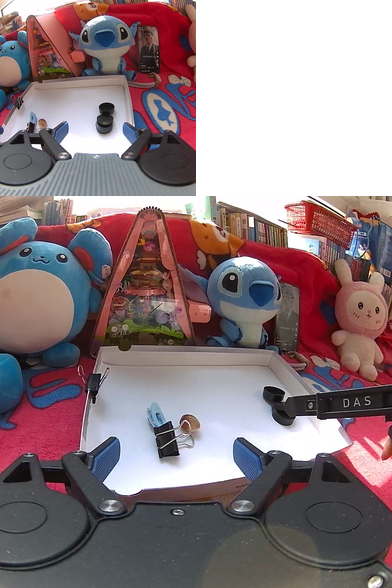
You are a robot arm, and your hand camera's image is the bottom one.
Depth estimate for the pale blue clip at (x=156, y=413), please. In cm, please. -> Around 24.2 centimetres.
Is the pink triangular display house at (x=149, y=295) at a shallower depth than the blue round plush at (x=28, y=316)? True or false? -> False.
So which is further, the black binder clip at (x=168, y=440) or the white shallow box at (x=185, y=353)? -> The white shallow box.
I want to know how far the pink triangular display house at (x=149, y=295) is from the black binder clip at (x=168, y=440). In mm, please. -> Around 226 millimetres.
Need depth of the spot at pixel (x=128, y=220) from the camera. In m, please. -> Around 0.308 metres.
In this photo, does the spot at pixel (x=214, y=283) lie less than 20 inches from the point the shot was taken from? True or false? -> True.
